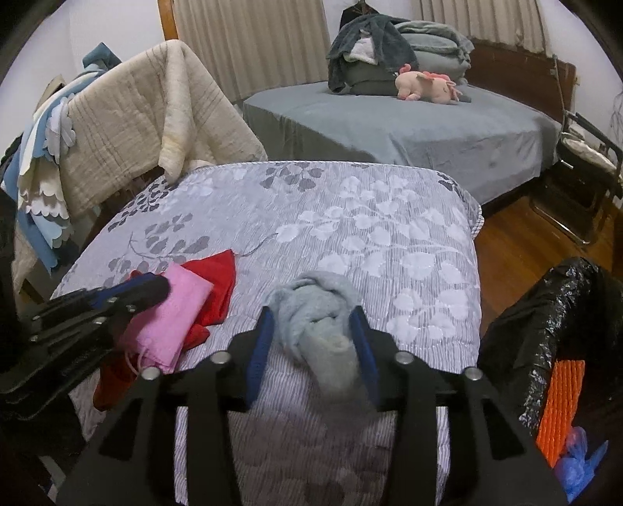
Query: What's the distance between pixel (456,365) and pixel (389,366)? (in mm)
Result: Straight line: 70 mm.
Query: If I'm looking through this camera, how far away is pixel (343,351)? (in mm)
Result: Looks like 106 mm.
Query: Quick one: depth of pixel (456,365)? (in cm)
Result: Roughly 11.0 cm from the viewpoint.
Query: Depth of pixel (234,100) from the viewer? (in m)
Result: Estimated at 1.880 m.
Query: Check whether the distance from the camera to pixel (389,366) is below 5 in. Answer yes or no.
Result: yes
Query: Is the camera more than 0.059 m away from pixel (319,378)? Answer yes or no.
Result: yes
